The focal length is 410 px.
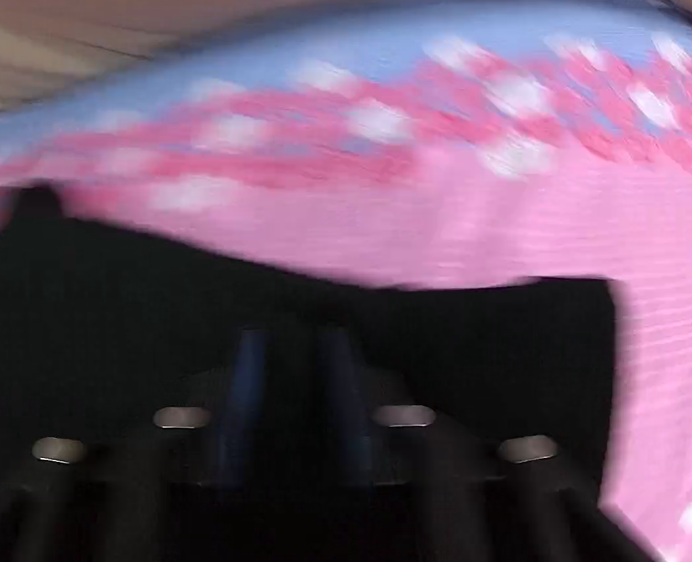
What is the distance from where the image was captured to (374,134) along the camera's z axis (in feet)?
0.695

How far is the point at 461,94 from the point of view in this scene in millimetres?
215

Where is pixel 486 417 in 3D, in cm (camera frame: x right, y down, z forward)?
(4.4, 4.3, 11.7)

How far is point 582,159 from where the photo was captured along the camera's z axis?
0.175 meters

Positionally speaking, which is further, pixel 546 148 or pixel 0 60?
pixel 0 60

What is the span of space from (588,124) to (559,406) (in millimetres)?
157

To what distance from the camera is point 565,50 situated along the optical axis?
21.7 centimetres

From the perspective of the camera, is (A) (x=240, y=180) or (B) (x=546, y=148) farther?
(A) (x=240, y=180)

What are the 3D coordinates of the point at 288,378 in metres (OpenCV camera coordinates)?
(-0.018, 0.032, 0.132)

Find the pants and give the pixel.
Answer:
[97,323]

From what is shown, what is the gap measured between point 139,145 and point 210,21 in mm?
150

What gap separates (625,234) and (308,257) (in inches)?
5.63

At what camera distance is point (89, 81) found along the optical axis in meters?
0.363

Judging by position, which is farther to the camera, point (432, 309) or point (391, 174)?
point (391, 174)

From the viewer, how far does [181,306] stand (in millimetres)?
157

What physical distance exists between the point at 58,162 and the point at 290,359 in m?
0.297

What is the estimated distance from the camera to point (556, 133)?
186 mm

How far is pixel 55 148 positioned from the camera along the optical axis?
0.974ft
